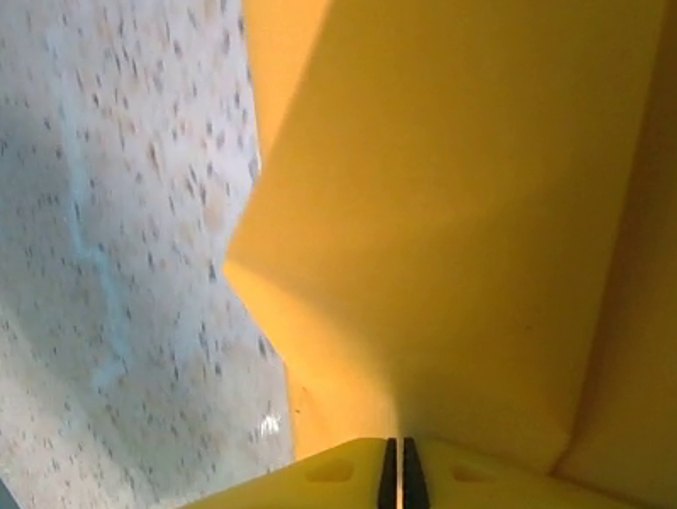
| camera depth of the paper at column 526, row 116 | 0.065 m |
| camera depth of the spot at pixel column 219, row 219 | 0.116 m |
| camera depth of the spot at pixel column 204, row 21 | 0.103 m |
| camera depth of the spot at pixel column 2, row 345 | 0.262 m |
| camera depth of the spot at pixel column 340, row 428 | 0.104 m |
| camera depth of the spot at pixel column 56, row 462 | 0.251 m |
